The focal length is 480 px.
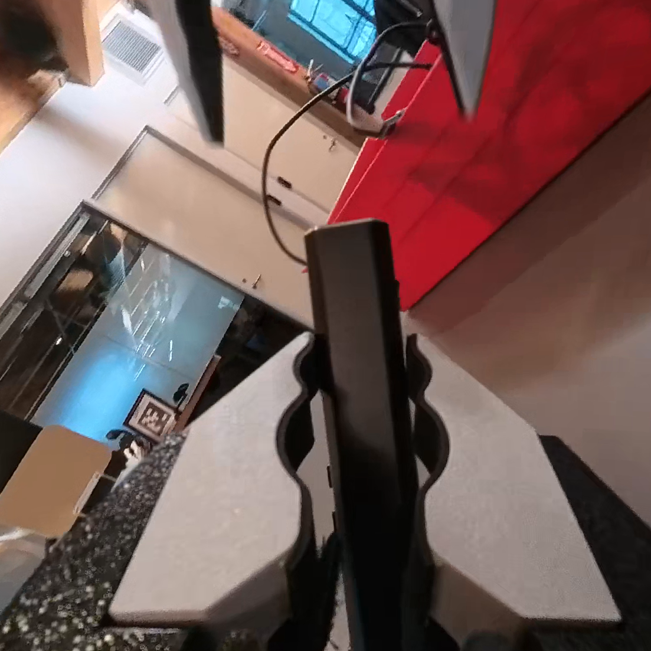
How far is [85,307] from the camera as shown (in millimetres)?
4072

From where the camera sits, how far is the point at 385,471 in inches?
4.71

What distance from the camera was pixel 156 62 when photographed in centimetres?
490.9

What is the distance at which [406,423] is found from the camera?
0.123m

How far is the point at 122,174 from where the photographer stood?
4.500 metres

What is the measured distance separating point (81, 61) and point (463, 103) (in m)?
5.118

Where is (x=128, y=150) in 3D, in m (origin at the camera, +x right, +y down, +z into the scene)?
(-1.686, -1.461, 4.552)

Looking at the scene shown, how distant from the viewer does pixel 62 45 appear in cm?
432.3

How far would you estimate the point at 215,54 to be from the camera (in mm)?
156

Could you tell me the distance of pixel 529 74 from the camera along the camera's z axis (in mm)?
263

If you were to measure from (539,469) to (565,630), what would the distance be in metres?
0.030

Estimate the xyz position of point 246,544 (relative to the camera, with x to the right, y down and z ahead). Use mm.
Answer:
(-12, 34, 69)

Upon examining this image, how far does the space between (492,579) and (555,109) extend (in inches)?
11.14

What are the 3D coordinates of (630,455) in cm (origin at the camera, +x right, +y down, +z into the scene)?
(10.0, 4.3, 14.3)

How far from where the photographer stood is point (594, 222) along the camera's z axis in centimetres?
23.9
